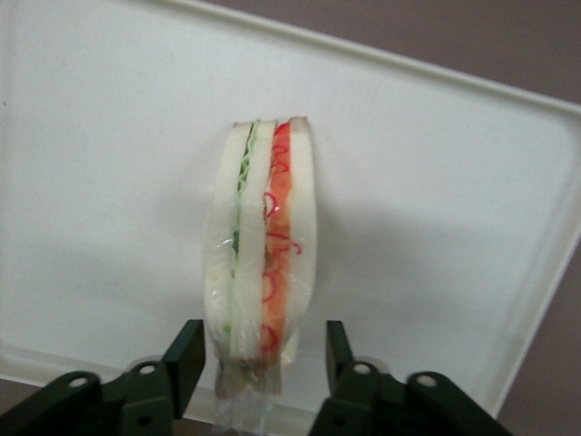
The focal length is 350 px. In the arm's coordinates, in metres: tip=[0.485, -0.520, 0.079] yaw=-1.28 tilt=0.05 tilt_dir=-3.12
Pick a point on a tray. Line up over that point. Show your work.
Tray: at (436, 181)
Spot straight below the gripper: (266, 335)
Gap right in the picture ≈ 0.104 m
Gap up in the picture ≈ 0.064 m
Picture right, in the arm's axes = (cos(yaw), sin(yaw)) = (cos(-1.28), sin(-1.28)) = (0.287, -0.958)
Picture up, in the arm's axes = (-sin(yaw), cos(yaw)) = (0.958, 0.287)
Move = gap right × picture right + gap up × picture up = 0.104 × (0.287, -0.958) + 0.064 × (0.958, 0.287) = (0.091, -0.081) m
Target = tip + move = (0.485, -0.520) + (0.091, -0.081) = (0.576, -0.601) m
Length of the move = √(0.091² + (-0.081)²) = 0.122 m
Lined up to begin with (within 0.02 m)? 0.122 ≥ 0.02, so no
